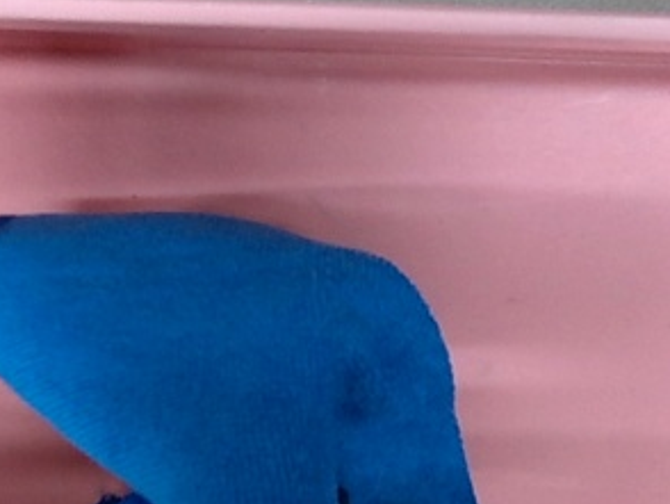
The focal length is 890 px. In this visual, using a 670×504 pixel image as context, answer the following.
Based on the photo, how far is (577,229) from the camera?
0.237 m

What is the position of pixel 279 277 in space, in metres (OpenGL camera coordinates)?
(-0.010, -0.004, -0.162)

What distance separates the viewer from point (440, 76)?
8.90 inches

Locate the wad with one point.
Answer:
(229, 416)

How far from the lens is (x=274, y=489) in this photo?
0.449 feet

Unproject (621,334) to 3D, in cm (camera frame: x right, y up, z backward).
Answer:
(7.9, -2.3, -24.4)

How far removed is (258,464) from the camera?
0.139m

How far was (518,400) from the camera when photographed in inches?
9.85

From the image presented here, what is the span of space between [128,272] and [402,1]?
0.107m

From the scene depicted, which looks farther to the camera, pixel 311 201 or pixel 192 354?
pixel 311 201

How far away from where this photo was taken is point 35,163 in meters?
0.237

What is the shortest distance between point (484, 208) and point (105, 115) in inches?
4.07

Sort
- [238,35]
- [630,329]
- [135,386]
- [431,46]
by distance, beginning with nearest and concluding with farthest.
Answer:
[135,386], [238,35], [431,46], [630,329]

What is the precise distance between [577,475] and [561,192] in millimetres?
84

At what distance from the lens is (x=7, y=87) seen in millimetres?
232

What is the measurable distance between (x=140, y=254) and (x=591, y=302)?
0.431 ft

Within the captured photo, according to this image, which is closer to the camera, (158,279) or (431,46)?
(158,279)

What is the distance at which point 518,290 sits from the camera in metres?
0.242
